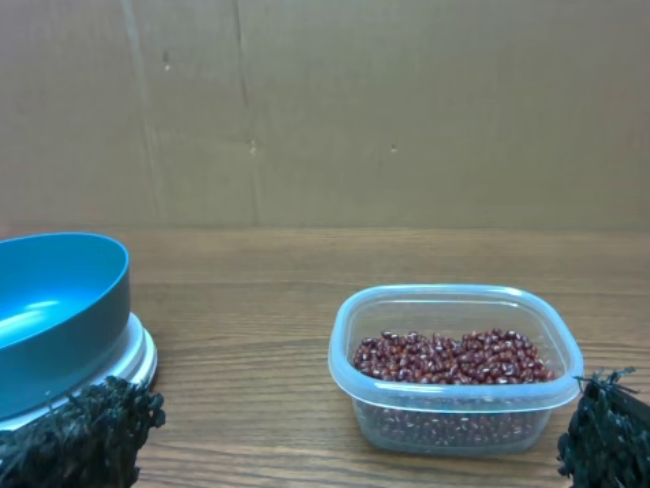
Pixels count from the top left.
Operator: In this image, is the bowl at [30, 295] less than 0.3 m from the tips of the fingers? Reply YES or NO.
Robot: NO
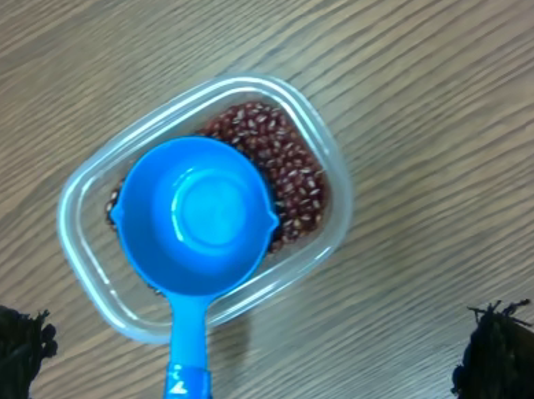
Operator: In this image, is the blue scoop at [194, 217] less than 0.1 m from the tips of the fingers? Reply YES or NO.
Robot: NO
